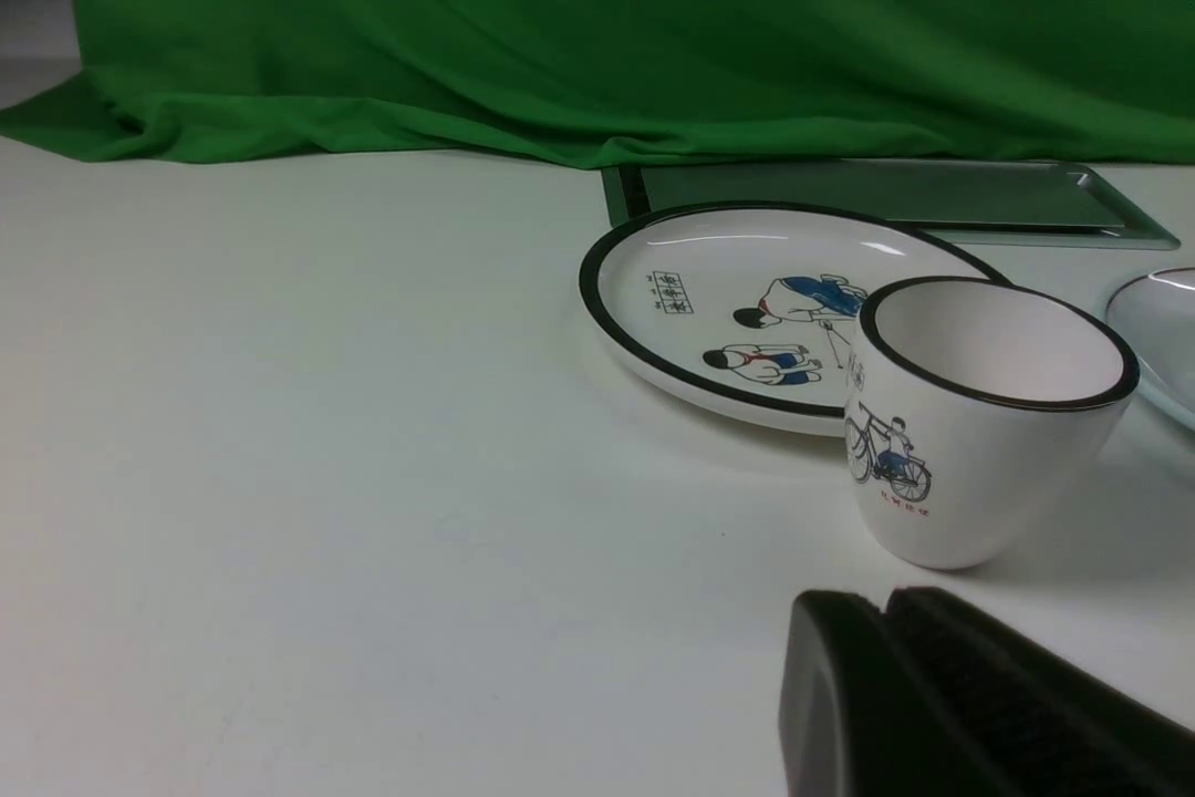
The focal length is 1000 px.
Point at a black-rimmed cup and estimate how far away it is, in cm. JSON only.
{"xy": [985, 415], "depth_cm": 26.9}
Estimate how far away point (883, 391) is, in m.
0.29
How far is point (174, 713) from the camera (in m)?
0.27
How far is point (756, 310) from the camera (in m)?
0.45
